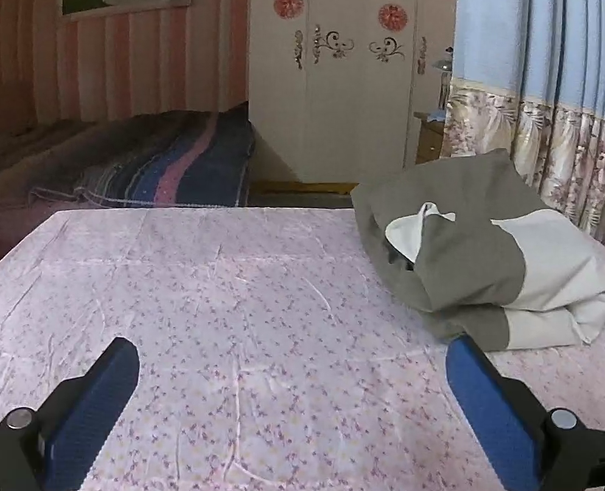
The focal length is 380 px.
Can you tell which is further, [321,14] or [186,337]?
[321,14]

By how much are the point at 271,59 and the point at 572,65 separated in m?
2.22

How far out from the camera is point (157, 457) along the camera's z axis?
0.22m

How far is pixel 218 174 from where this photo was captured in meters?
1.45

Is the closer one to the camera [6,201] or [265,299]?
[265,299]

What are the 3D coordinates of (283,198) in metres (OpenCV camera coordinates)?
(-0.133, -0.341, 2.702)

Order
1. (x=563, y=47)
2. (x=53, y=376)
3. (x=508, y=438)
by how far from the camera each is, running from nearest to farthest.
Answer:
(x=508, y=438) → (x=53, y=376) → (x=563, y=47)

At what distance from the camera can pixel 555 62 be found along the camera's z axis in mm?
561

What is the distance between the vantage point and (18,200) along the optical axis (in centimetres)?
128.5

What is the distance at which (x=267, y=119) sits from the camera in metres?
2.61

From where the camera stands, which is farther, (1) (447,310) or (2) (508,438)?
(1) (447,310)

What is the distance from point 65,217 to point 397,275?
21.57 inches

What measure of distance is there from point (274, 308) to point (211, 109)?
10.023 ft

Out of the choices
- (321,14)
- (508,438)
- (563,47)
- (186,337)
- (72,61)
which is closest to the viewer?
(508,438)

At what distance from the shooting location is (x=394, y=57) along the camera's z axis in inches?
97.09

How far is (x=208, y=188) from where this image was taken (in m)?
1.38

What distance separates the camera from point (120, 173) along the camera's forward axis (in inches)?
55.12

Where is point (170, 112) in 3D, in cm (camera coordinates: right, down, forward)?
(-114.2, -116.1, 298.8)

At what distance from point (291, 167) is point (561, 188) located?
7.404 ft

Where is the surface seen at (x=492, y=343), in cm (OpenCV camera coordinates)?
(18.0, 9.3, 31.5)

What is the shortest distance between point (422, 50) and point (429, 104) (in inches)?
16.79

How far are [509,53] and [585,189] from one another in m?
0.38

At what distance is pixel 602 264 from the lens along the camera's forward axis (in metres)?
0.29
